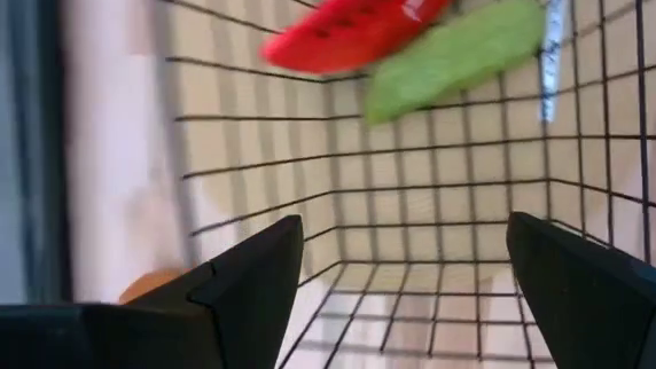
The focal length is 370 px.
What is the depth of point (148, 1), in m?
0.321
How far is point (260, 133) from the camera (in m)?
0.305
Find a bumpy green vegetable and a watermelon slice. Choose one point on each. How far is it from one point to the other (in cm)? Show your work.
Bumpy green vegetable: at (479, 46), depth ≈ 21.6 cm
Watermelon slice: at (379, 12), depth ≈ 22.4 cm
Offset across the image ≈ 6.3 cm
Depth offset = 22.4 - 21.6 = 0.8 cm
Distance = sqrt(offset across the image^2 + depth offset^2) = sqrt(6.3^2 + 0.8^2) = 6.4 cm
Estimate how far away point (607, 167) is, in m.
0.225
